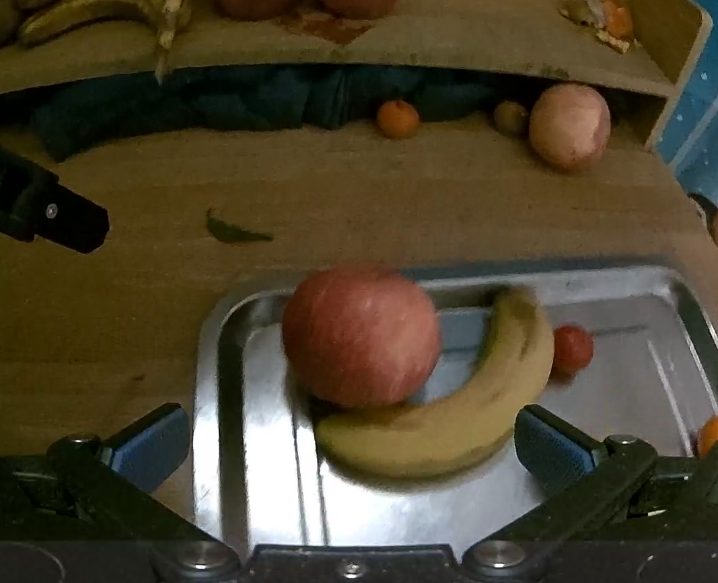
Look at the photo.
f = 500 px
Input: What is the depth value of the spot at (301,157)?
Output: 331 mm
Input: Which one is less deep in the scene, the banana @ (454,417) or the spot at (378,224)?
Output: the banana @ (454,417)
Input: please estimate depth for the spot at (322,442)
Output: 209 mm
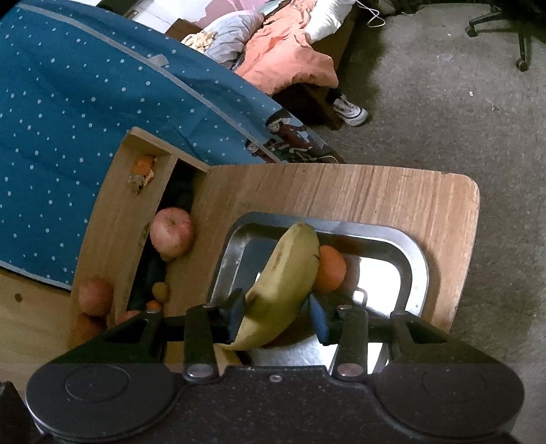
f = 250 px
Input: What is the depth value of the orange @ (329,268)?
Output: 167 mm
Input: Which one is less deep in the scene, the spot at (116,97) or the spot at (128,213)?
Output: the spot at (116,97)
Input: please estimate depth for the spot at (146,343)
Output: 65 mm
